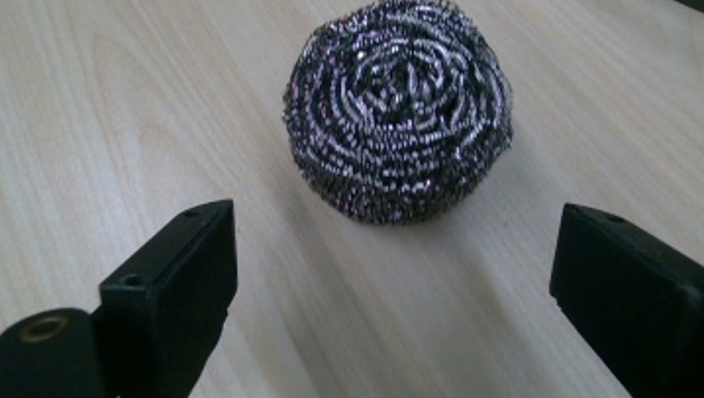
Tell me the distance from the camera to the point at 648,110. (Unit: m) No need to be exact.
0.14 metres
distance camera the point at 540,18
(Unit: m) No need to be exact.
0.15 metres
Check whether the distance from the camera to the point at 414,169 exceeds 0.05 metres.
yes
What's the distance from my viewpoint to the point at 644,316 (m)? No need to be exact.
0.07 metres
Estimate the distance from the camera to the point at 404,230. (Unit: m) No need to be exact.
0.13 metres
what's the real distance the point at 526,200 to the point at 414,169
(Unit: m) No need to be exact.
0.05 metres
